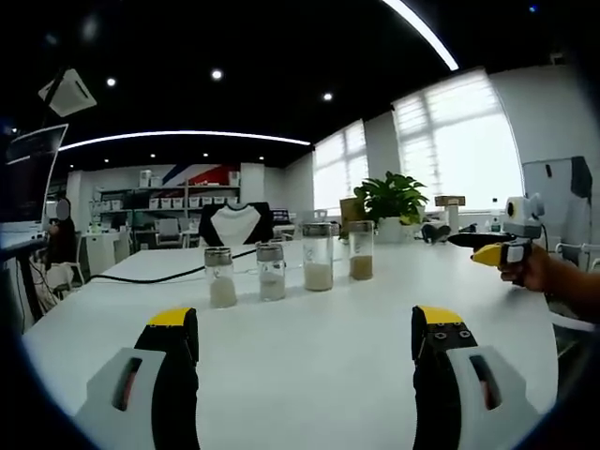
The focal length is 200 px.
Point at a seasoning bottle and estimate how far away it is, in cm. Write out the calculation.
Position in the image: (317, 243)
Opposite edges: (317, 223), (317, 290)
Size in the image = 290 - 223 = 67 px
True size ≈ 11.9 cm
Distance = focal length * true size / size in the image = 200 * 11.9 / 67 = 35.5 cm
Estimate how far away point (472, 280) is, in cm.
28.0
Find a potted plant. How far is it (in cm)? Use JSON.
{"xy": [392, 201], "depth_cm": 89.8}
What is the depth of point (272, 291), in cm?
30.3
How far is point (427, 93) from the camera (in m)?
1.90
